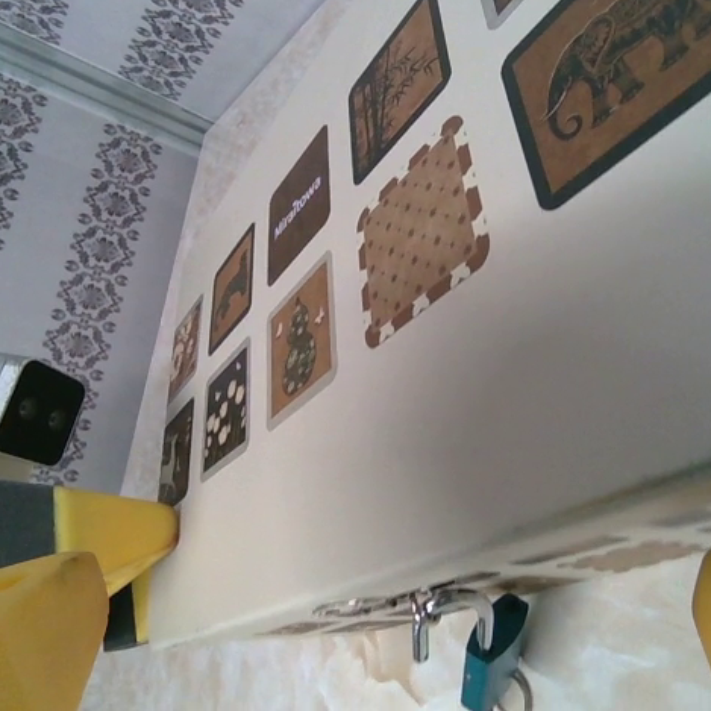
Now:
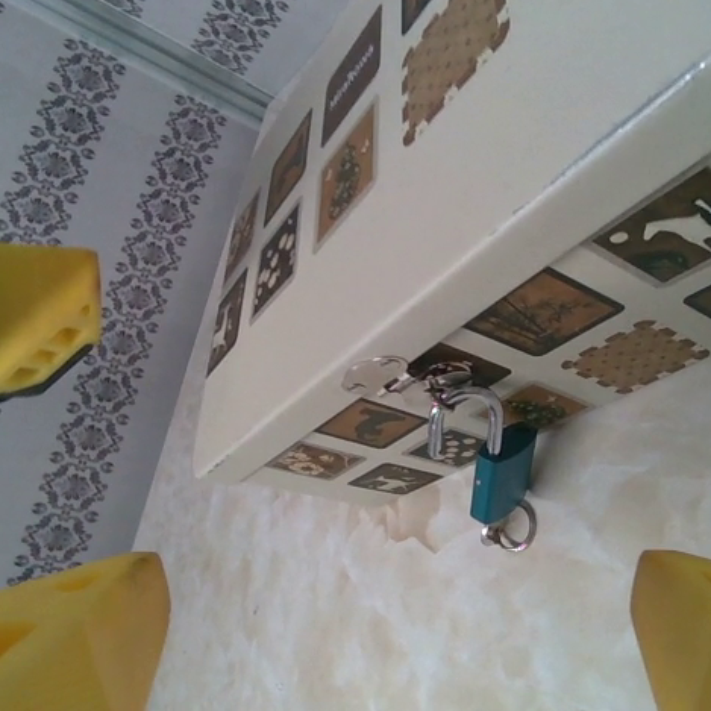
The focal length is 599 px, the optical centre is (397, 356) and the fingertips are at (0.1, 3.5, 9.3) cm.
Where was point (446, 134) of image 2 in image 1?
[416, 358]
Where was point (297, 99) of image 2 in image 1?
[235, 200]
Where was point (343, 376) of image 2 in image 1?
[311, 610]
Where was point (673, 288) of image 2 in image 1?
[685, 527]
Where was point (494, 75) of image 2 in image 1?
[472, 303]
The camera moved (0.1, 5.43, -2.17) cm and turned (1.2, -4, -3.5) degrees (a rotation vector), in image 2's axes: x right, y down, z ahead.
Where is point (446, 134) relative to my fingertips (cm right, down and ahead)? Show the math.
Same point in image 1: (416, 358)
Lens distortion: small
With the camera's turn undone = (416, 358) rotated by (-1.2, 4, 3.5) degrees = (457, 373)
Disparity in y = 373 - 134 = 239 px
Pixels from centre = 373 - 356 = 17 px
Depth = (focal length * move down - pixels from centre * move ahead) / disparity = (599 * 5.43 - 17 * (-2.17)) / 239 = (3252.57 - (-36.89)) / 239 = 3289.46 / 239 = 13.8 cm
Right of the camera = (x - centre x) * depth / focal length = (446 - 397) * 13.8 / 599 = 1.1 cm
Down from the camera = (y - centre y) * depth / focal length = (134 - 356) * 13.8 / 599 = -5.1 cm
From the fingertips = (right, down, depth) - fingertips = (1.1, -5.1, 13.8) - (0.1, 3.5, 9.3) = (1.0, -8.6, 4.5) cm
Would the fingertips close on that exact spot? no
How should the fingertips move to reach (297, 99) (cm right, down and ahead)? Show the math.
Same point in image 1: (235, 200)
Lens distortion: small
With the camera's turn undone = (235, 200) rotated by (-1.2, 4, 3.5) degrees = (289, 208)
Disparity in y = 208 - 99 = 109 px
Pixels from centre = 208 - 356 = -148 px
Depth = (focal length * move down - pixels from centre * move ahead) / disparity = (599 * 5.43 - (-148) * (-2.17)) / 109 = (3252.57 - 321.16) / 109 = 2931.41 / 109 = 26.9 cm
Right of the camera ≈ -4.5 cm
Down from the camera ≈ -11.7 cm
From the fingertips = (right, down, depth) - fingertips = (-4.5, -11.7, 26.9) - (0.1, 3.5, 9.3) = (-4.6, -15.2, 17.6) cm
Would the fingertips close on that exact spot? no
